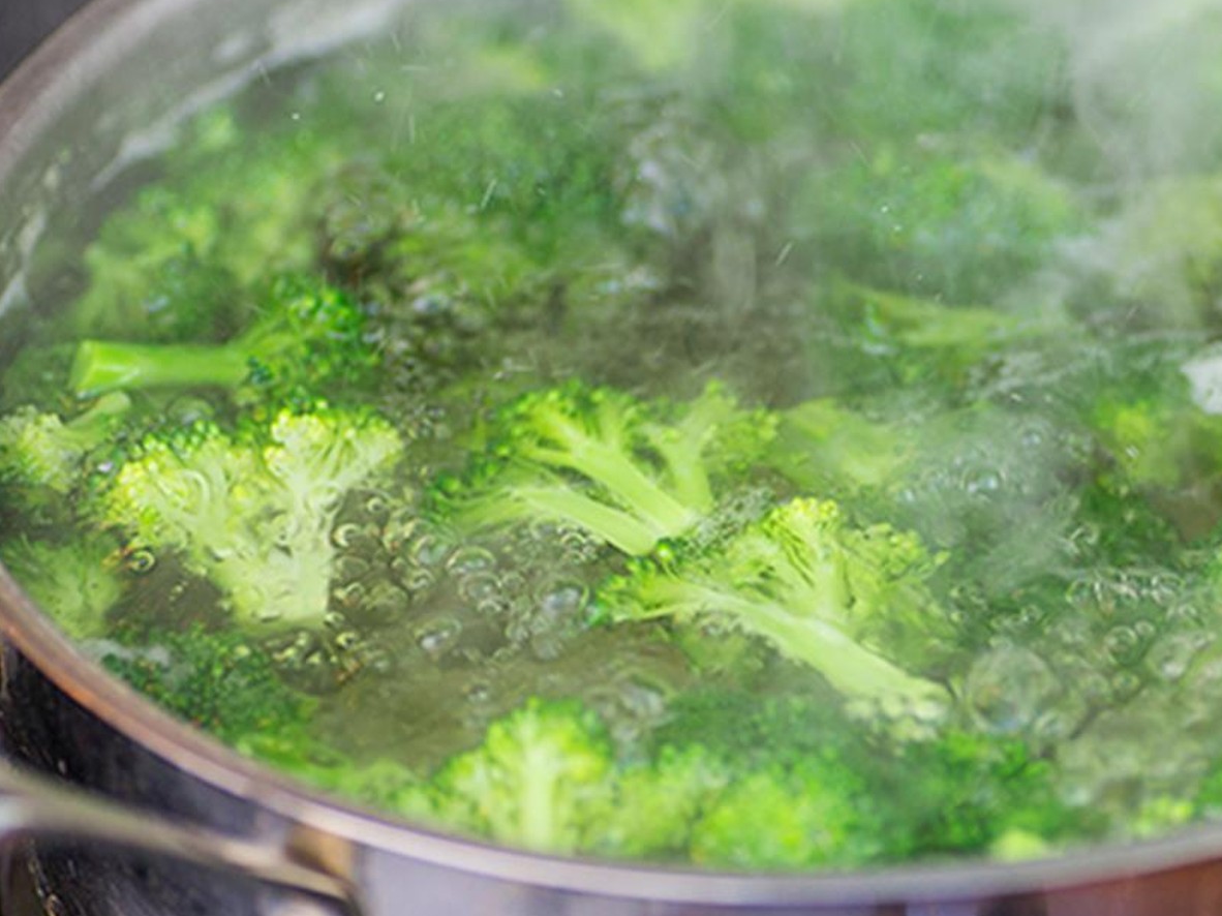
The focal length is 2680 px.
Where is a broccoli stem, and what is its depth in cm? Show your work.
Location: (827, 651)
Endpoints: (688, 585), (941, 710)
Apparent size = √((941 - 688)² + (710 - 585)²) = 282 px
Physical size ≈ 4.5 cm
Distance from the camera = focal length × physical size / apparent size = 2680 × 4.5 / 282 = 42.8 cm
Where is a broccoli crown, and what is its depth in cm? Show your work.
Location: (810, 603)
Endpoints: (638, 561), (941, 635)
Apparent size = √((941 - 638)² + (635 - 561)²) = 312 px
Physical size ≈ 5.1 cm
Distance from the camera = focal length × physical size / apparent size = 2680 × 5.1 / 312 = 43.8 cm
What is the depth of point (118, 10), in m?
0.504
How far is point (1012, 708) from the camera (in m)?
0.413
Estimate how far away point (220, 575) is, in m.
0.443
